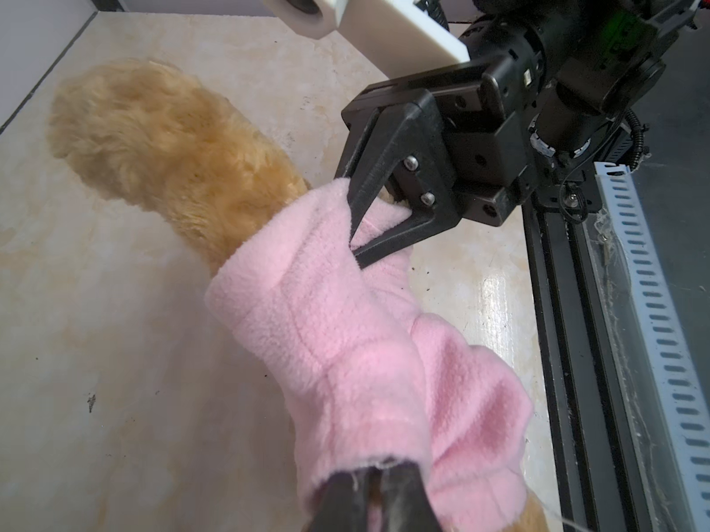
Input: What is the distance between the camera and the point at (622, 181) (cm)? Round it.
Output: 33 centimetres, roughly.
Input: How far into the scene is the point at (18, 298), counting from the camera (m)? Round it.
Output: Depth: 0.34 metres.
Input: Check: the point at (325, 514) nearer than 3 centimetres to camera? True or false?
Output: false
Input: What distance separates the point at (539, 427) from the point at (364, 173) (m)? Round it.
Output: The distance is about 0.26 metres.
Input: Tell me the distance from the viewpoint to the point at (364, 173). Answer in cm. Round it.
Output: Looks like 13 centimetres.
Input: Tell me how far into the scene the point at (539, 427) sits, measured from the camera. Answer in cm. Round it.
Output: Its depth is about 25 centimetres.
